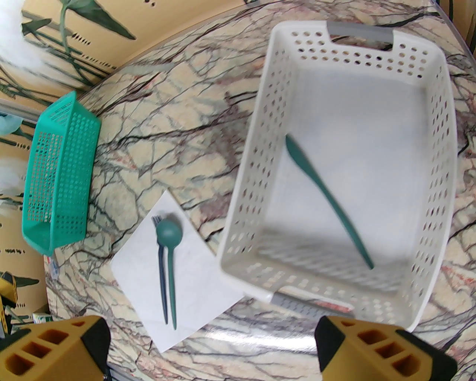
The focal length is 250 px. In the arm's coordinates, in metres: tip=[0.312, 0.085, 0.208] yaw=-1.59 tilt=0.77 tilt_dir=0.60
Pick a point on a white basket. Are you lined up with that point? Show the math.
White basket: at (243, 175)
Spot straight below the gripper: (306, 253)
Gap right in the image ≈ -0.046 m
Gap up in the image ≈ 0.083 m
Image right, in the arm's axes = (cos(yaw), sin(yaw)) = (cos(-1.59), sin(-1.59)) = (-0.019, -1.000)
Image up, in the arm's axes = (-sin(yaw), cos(yaw)) = (1.000, -0.019)
Move = gap right × image right + gap up × image up = -0.046 × (-0.019, -1.000) + 0.083 × (1.000, -0.019) = (0.084, 0.044) m
New position = tip + move = (0.312, 0.085) + (0.084, 0.044) = (0.396, 0.129) m
Distance to move = √(0.084² + 0.044²) = 0.095 m
Lined up (within 0.02 m)? 0.095 ≥ 0.02, so no
